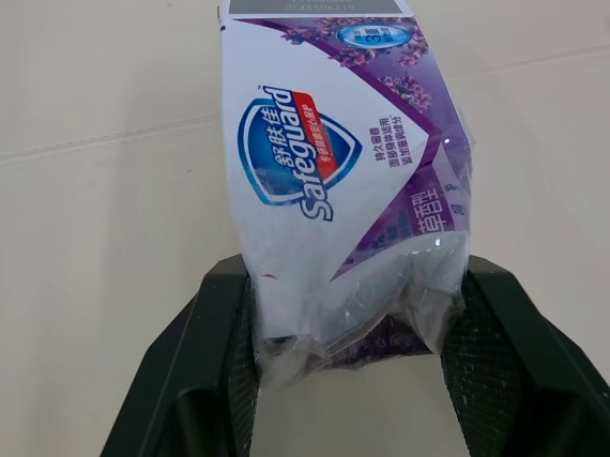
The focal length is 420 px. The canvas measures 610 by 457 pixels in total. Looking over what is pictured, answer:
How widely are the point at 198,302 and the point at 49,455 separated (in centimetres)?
7.5

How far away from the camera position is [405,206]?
0.082m

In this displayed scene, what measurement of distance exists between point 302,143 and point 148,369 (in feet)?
0.172

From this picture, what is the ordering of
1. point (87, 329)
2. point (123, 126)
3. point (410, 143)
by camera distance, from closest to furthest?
point (410, 143)
point (87, 329)
point (123, 126)

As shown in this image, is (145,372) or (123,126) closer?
(145,372)

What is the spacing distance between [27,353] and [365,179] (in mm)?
112

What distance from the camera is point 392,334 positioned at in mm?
82

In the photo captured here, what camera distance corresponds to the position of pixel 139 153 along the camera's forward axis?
0.527 ft

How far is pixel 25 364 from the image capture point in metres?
0.120

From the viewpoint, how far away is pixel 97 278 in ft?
0.436

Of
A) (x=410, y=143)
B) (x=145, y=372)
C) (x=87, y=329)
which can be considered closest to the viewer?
(x=145, y=372)

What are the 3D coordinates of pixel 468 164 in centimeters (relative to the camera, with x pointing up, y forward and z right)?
(1.4, 9.0, 3.5)

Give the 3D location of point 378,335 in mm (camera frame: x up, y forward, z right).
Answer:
(-21, 81, 14)

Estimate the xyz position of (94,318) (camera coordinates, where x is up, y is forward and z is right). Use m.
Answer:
(-0.027, 0.125, -0.064)

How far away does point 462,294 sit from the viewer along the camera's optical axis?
0.077 metres

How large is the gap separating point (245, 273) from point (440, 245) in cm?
3.7

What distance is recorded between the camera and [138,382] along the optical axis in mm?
61

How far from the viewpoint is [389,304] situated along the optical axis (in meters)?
0.079

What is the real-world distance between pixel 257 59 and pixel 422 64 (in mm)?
42

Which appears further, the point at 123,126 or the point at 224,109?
the point at 123,126

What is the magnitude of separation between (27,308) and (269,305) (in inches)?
3.93

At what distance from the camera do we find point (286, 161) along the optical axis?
8.5 centimetres
